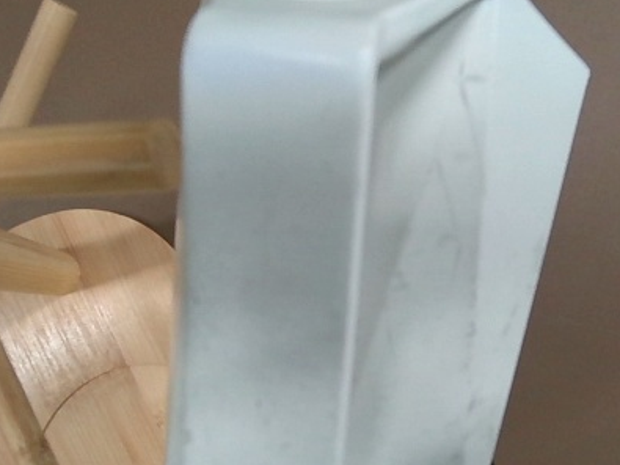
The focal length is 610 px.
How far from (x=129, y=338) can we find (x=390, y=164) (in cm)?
29.6

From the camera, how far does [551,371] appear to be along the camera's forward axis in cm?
38.8

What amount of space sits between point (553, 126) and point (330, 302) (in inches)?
1.99

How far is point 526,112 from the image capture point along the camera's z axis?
0.092 m

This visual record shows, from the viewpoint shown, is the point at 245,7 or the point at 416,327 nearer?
the point at 245,7

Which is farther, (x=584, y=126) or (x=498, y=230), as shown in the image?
(x=584, y=126)

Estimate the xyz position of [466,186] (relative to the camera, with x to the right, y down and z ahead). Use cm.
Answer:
(2.3, -0.7, 8.9)

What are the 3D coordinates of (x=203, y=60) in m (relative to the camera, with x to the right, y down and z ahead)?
(-0.012, -0.019, 0.071)

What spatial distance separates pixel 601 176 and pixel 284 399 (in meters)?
0.393

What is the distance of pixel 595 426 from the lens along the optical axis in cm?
38.6

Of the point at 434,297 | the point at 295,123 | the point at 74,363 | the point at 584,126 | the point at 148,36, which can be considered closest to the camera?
the point at 295,123

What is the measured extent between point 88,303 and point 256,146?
301mm

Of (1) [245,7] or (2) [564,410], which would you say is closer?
(1) [245,7]

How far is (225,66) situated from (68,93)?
335 millimetres

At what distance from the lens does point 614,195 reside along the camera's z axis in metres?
0.410

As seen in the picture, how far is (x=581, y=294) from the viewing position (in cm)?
39.7

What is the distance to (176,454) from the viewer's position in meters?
0.091

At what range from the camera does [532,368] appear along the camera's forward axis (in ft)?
1.267

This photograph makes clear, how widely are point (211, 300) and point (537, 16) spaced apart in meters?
0.064

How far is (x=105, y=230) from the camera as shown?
0.352 m

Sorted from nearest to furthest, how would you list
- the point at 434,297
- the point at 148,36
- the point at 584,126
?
the point at 434,297
the point at 148,36
the point at 584,126

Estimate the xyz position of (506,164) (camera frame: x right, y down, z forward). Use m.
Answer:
(0.030, -0.011, 0.092)

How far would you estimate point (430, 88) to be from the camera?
0.082m
